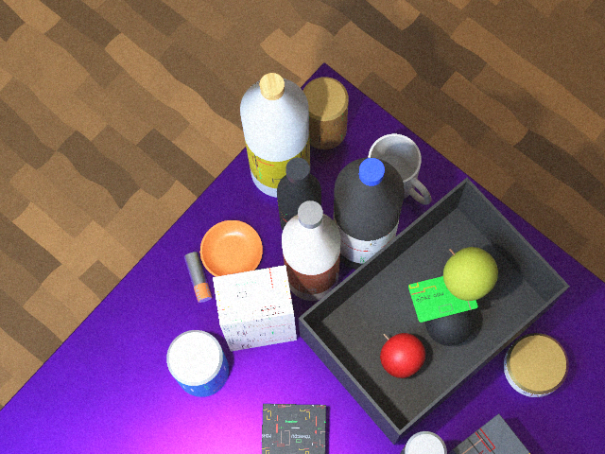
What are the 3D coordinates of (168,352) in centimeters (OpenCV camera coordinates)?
(-17.6, 16.5, 153.7)

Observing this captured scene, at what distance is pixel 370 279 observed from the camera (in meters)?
1.66

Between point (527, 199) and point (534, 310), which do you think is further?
point (527, 199)

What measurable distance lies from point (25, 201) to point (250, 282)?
103.7 centimetres

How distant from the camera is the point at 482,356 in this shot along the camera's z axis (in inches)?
64.37

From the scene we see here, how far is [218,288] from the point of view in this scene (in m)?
1.49

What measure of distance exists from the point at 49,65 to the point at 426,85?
2.616ft

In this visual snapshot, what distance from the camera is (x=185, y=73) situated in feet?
8.09

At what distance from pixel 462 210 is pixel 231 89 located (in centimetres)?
89.6

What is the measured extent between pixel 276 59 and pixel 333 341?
0.98 metres

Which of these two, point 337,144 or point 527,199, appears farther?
point 527,199

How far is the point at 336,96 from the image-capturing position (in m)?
1.62

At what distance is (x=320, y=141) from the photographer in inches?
66.63

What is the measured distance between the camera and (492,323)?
164.8 centimetres

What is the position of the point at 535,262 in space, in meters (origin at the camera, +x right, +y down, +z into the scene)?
(0.314, 0.048, 1.577)

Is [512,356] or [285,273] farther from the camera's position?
[512,356]

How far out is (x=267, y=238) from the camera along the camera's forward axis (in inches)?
66.60

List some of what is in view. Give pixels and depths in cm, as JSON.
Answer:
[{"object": "can", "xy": [198, 363], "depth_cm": 153.0}, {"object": "card", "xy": [436, 300], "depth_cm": 158.7}]
